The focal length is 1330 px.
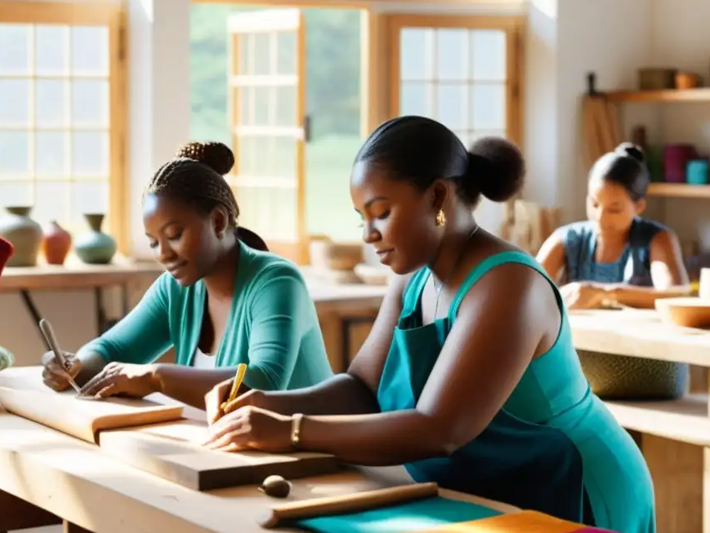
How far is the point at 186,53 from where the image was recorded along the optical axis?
604cm

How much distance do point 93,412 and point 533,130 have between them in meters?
5.00

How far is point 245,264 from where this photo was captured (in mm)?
2756

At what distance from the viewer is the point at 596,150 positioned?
695 cm

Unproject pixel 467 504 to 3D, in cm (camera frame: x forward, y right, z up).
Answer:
(189, 16, -34)

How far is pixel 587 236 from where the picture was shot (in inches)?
181

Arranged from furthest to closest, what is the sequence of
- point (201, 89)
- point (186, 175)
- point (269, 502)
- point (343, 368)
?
point (201, 89), point (343, 368), point (186, 175), point (269, 502)

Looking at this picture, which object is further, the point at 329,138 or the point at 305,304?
the point at 329,138

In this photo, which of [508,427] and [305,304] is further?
[305,304]

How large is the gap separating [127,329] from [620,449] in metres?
1.20

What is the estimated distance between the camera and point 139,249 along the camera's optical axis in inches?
238

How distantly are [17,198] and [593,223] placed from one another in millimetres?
2767

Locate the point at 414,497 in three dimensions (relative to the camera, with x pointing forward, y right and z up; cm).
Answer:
(190, 8, -33)

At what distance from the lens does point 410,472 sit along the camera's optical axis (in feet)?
6.93

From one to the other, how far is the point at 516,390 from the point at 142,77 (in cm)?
427

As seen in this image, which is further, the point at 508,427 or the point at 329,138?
the point at 329,138

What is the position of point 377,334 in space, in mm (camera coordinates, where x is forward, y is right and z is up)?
(2349, 40, -120)

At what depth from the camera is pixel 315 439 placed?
2.07 metres

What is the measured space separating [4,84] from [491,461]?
4.40 meters

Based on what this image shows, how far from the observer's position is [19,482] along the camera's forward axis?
2237mm

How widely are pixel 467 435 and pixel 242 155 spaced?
474cm

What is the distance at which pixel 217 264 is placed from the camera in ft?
8.95

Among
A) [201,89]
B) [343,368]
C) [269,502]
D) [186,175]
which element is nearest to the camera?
[269,502]
